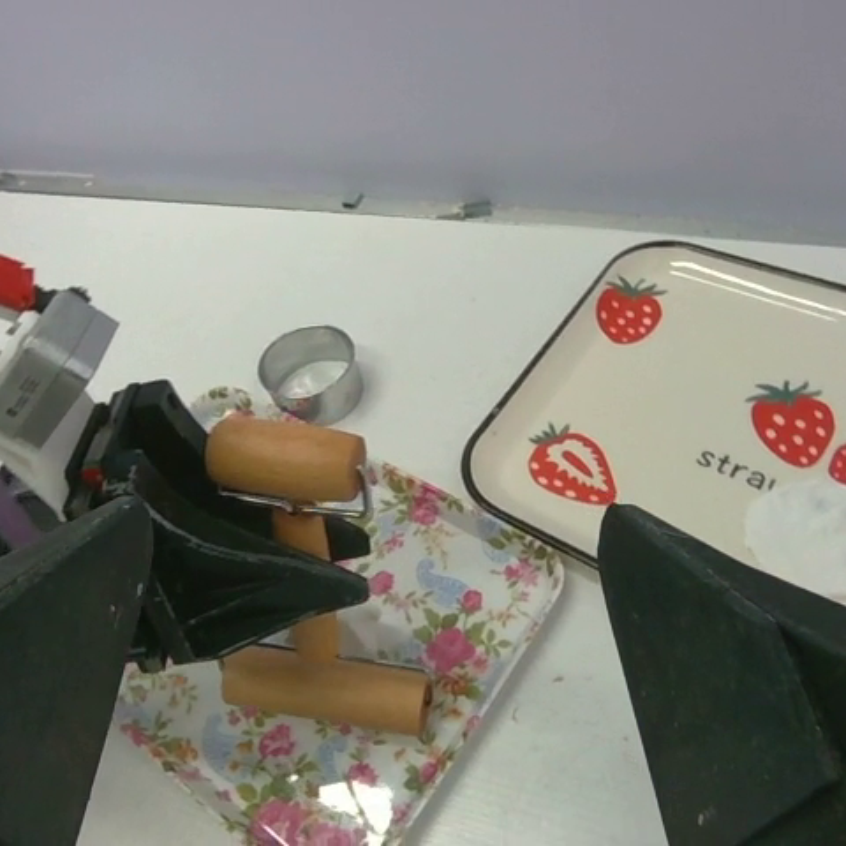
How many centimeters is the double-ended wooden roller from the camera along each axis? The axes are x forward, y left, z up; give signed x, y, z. 30.1, 4.2, -1.5
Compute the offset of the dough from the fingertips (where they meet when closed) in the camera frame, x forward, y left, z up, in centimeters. 26.3, -23.5, -4.2
